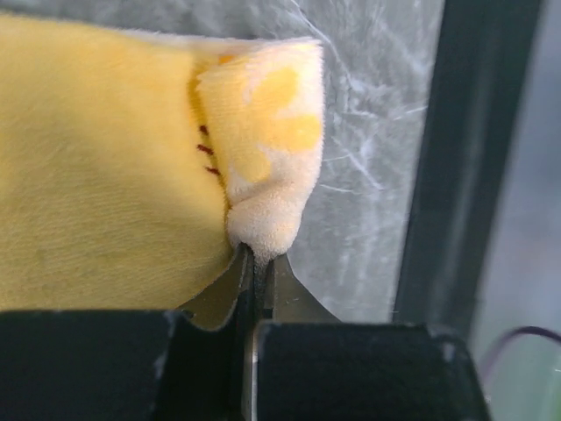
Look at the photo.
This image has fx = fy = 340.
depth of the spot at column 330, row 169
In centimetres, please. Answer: Depth: 17.8 centimetres.
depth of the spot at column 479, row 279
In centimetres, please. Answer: Depth: 30.4 centimetres.
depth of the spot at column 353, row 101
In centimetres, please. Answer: Depth: 17.6 centimetres.
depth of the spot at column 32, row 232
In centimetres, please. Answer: Depth: 9.6 centimetres.
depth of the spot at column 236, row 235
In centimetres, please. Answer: Depth: 13.2 centimetres.
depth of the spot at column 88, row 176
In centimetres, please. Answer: Depth: 10.0 centimetres.
